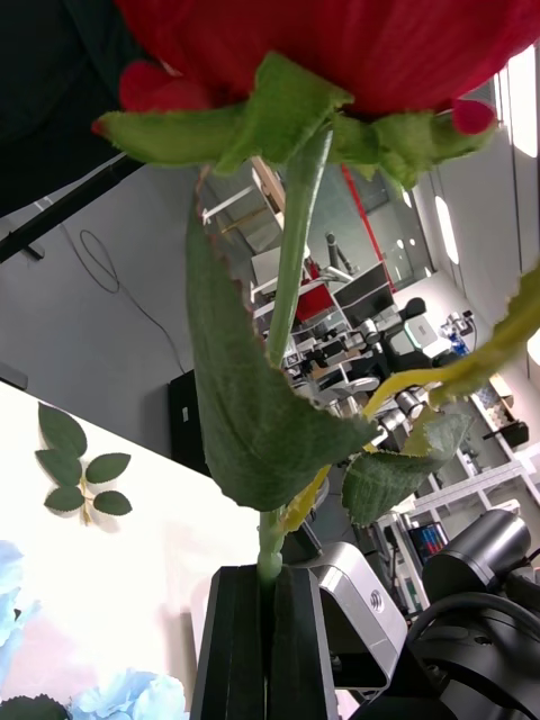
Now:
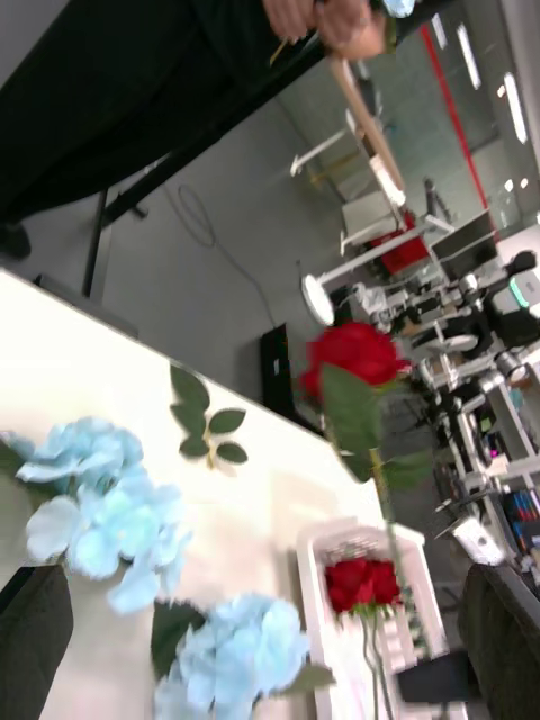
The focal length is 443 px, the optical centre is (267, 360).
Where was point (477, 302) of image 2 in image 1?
[377, 344]
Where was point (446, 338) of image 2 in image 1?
[351, 380]
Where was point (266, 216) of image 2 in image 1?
[174, 264]
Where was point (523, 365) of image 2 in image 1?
[421, 402]
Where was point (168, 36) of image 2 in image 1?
[54, 68]
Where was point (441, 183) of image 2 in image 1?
[341, 239]
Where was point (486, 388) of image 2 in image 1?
[390, 426]
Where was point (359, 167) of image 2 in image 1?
[266, 221]
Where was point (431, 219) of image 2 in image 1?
[333, 270]
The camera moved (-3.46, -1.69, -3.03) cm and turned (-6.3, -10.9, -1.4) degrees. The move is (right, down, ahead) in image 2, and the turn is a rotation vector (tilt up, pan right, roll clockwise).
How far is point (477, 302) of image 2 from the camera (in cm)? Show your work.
In image 1: (377, 344)
Lens distortion: small
Corrected for the turn = (377, 344) rotated by (6.3, 10.9, 1.4) degrees = (475, 296)
Parallax in y = 296 - 302 = -6 px, too small to triangulate
Estimated depth ~ 224.8 cm
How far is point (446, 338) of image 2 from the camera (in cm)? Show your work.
In image 1: (351, 380)
Lens distortion: small
Corrected for the turn = (351, 380) rotated by (6.3, 10.9, 1.4) degrees = (443, 334)
Parallax in y = 334 - 338 = -4 px, too small to triangulate
Estimated depth ~ 222.4 cm
